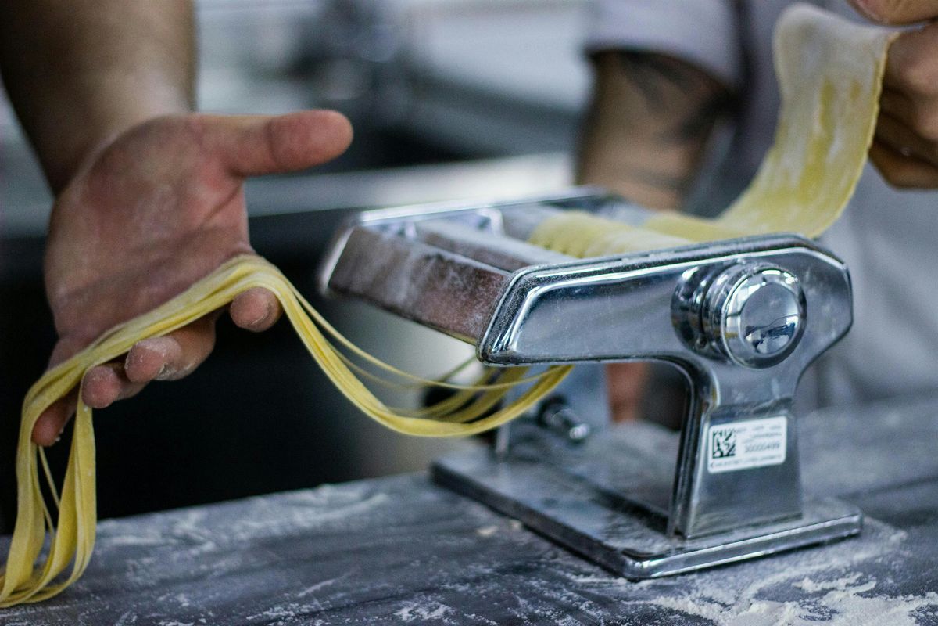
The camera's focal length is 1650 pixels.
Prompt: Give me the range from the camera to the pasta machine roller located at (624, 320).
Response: Its depth is about 584 mm.

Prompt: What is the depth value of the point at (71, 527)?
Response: I'd say 610 mm.

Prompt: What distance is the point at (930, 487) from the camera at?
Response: It's about 688 mm away.

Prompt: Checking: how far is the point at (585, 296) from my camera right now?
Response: I'd estimate 574 mm.

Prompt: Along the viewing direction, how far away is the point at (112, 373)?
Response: About 605 mm from the camera.

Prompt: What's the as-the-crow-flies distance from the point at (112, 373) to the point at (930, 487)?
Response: The distance is about 336 mm.

